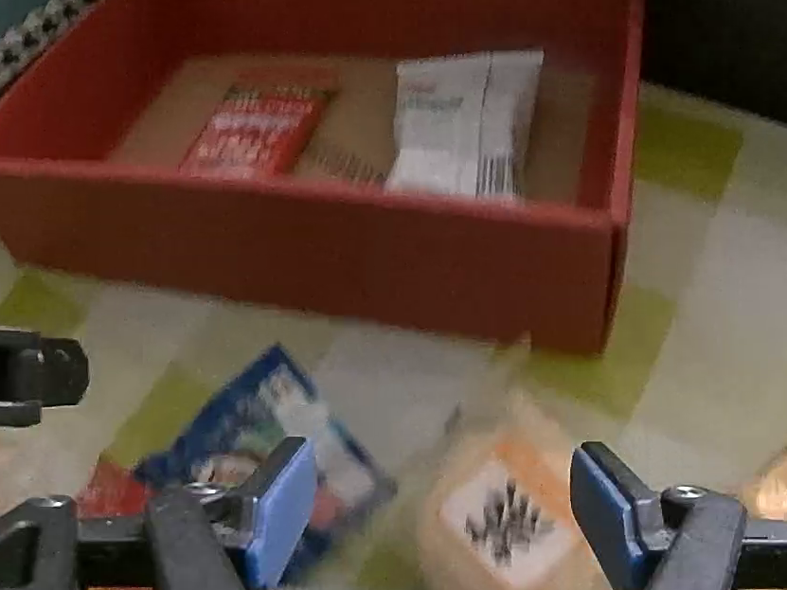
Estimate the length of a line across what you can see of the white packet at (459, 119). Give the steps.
Physical span: about 6.0 cm
Edge pixels: (395, 113), (529, 127)
Span in the image = sqrt((529 - 395)^2 + (127 - 113)^2) = 135 px
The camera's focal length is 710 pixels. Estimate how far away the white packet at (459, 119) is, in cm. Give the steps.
Depth = focal length * physical span / span in the image = 710 * 6.0 / 135 = 31.6 cm
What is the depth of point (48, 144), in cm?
30.3
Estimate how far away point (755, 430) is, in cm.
21.9
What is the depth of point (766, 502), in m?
0.19
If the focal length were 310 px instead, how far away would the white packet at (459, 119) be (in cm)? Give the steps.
Depth = focal length * physical span / span in the image = 310 * 6.0 / 135 = 13.8 cm
